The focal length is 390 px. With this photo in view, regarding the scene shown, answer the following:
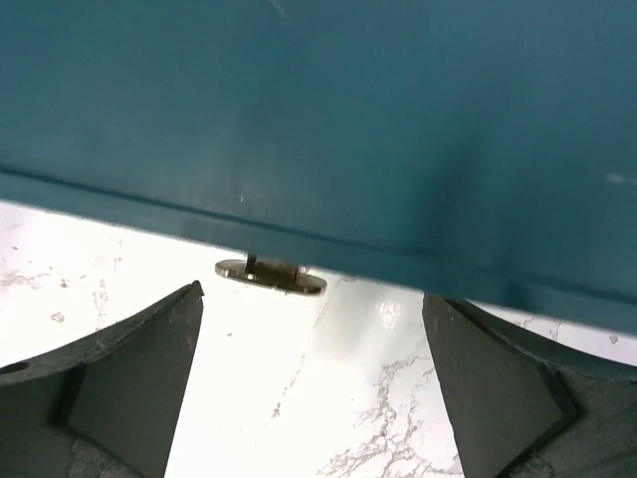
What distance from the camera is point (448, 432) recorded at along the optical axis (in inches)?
10.21

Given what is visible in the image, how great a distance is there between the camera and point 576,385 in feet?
0.204

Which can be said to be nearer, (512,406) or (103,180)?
(512,406)

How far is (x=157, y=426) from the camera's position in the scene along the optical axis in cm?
10.8

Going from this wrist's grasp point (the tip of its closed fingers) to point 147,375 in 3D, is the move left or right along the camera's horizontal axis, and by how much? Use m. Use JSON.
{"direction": "left", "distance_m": 0.042}

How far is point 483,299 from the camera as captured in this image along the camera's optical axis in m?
0.096

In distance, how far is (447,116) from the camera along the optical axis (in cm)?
9.6

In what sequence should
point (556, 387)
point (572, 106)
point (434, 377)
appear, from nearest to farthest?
point (556, 387)
point (572, 106)
point (434, 377)

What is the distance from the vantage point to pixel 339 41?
0.321ft

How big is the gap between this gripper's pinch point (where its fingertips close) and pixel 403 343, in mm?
133

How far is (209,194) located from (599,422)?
0.092 meters

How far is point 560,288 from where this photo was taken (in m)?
0.095

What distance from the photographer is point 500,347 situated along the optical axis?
8.8 cm

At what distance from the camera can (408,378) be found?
0.259m

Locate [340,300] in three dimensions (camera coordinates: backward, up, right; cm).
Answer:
(-26.0, -4.0, 1.6)

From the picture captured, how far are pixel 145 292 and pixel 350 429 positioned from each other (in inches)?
6.75

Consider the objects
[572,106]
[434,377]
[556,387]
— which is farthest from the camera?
[434,377]

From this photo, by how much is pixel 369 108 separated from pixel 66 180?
0.276 feet

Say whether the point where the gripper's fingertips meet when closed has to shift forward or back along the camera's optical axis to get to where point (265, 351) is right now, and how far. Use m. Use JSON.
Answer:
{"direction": "forward", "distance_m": 0.118}

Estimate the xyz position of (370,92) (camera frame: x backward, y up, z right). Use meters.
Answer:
(-0.098, 0.037, 0.014)

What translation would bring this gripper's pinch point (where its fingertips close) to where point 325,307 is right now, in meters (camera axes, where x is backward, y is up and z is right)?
(-0.113, -0.024, 0.008)

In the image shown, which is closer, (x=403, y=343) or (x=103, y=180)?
(x=103, y=180)

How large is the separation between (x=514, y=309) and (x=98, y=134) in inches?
4.62

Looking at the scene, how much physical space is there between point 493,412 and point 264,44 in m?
0.107

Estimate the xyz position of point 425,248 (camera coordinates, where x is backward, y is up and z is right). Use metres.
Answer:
(-0.098, -0.002, 0.027)

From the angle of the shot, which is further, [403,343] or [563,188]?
[403,343]
